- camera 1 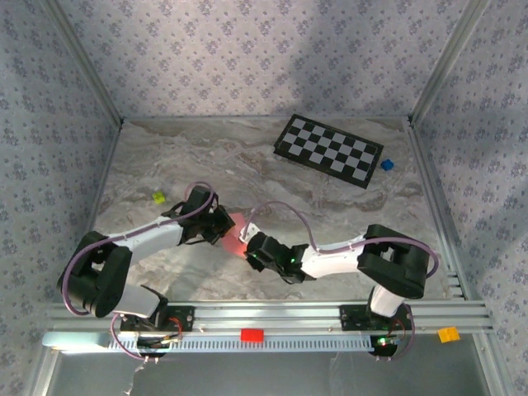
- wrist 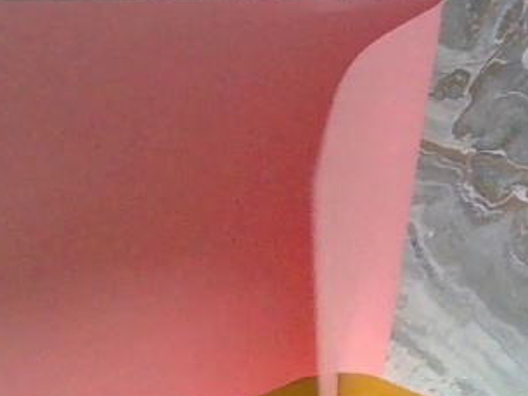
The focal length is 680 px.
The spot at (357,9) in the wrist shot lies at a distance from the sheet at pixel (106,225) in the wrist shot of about 5 cm.
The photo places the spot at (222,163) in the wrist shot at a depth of 11 cm.
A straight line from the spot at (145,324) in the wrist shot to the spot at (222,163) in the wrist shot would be 3 cm long.
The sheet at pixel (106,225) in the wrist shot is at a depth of 10 cm.
